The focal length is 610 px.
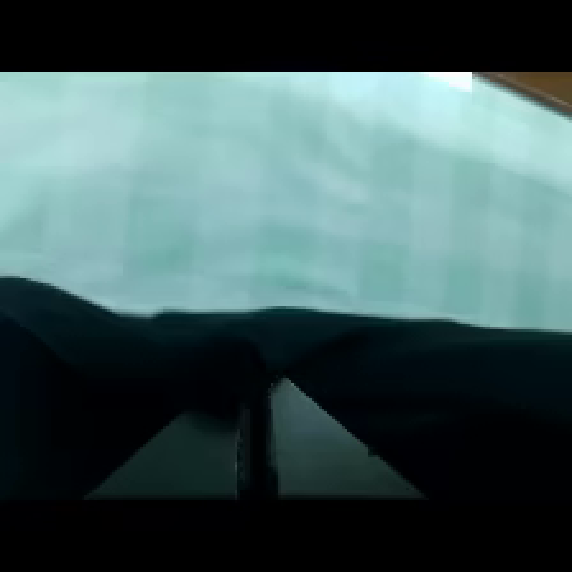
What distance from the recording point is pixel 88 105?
0.294 m

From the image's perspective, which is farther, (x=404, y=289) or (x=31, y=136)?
(x=404, y=289)

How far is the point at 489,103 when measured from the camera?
433 millimetres

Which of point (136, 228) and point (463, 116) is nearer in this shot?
point (136, 228)

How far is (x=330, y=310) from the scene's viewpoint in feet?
1.190

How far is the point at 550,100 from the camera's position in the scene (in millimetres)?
467

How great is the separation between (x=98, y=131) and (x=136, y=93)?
2.9cm

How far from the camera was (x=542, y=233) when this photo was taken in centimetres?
46.4

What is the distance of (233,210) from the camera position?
334 millimetres

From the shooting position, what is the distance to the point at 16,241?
10.98 inches

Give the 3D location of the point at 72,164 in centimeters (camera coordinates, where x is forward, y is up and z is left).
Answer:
(29.1, 6.2, 9.2)

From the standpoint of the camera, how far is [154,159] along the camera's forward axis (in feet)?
1.021

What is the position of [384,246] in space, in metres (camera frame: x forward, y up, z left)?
(0.387, 0.031, -0.074)

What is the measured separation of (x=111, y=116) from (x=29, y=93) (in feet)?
0.125

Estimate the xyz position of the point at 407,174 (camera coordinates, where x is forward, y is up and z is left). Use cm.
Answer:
(39.6, 7.8, -9.1)

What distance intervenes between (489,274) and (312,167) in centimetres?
16.3

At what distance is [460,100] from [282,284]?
191 millimetres

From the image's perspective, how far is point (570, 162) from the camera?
479 millimetres

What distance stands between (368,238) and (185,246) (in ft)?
0.402

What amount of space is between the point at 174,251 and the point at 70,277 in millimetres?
55
